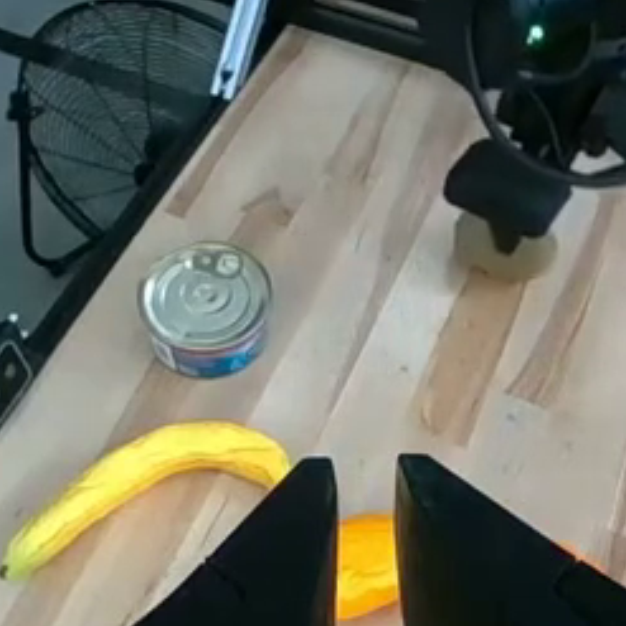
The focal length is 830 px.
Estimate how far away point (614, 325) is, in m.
0.573
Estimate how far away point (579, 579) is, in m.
0.071
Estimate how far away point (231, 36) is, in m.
0.667
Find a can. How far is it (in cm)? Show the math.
Location: (209, 287)
Endpoints: (205, 242), (205, 376)
Span in pixels = 376 − 242 = 134 px
Physical span ≈ 9.0 cm
Depth = focal length × physical span / span in pixels = 830 × 9.0 / 134 = 55.7 cm
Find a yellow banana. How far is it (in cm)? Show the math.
Location: (196, 444)
Endpoints: (27, 526), (268, 439)
Span in pixels = √((268 − 27)² + (526 − 439)²) = 256 px
Physical span ≈ 14.5 cm
Depth = focal length × physical span / span in pixels = 830 × 14.5 / 256 = 47.0 cm
